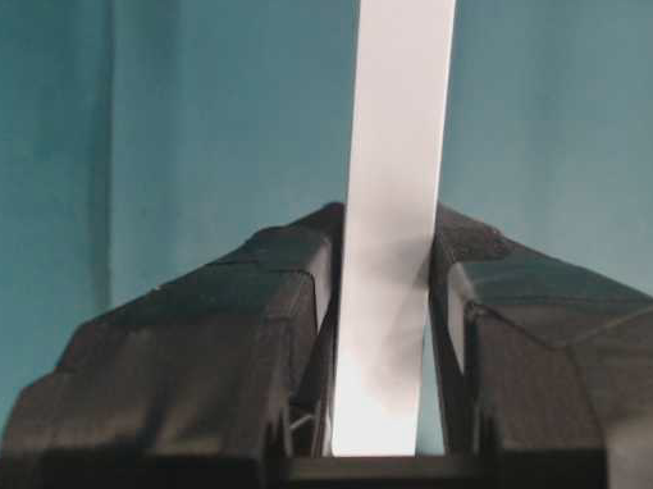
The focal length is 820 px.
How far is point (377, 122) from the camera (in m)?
0.131
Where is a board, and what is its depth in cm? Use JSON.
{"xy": [409, 67], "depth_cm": 12.9}
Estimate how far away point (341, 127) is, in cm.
48.0
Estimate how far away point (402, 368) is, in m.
0.141
